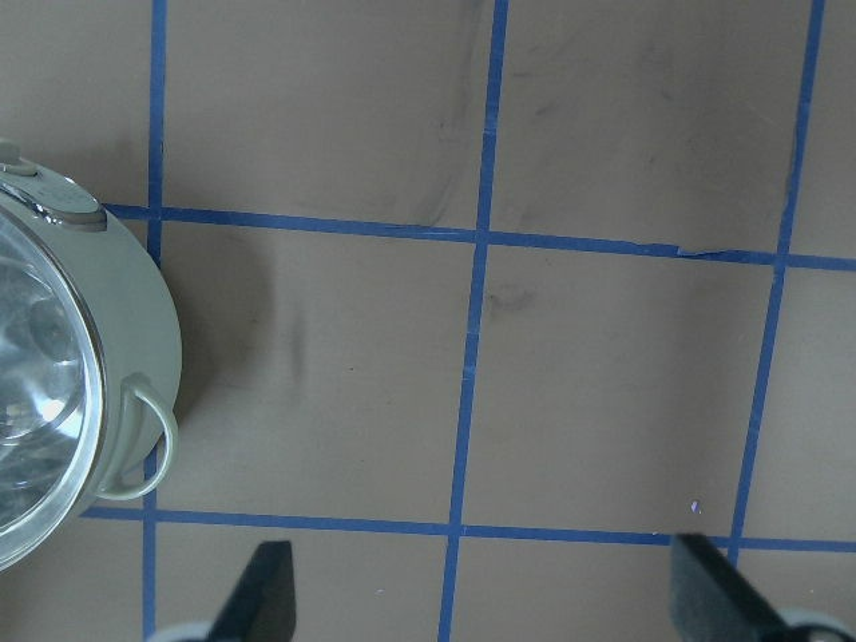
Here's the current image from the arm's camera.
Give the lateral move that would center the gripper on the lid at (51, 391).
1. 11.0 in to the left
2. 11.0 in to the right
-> 1. 11.0 in to the left
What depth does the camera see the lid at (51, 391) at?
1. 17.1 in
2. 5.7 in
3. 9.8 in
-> 1. 17.1 in
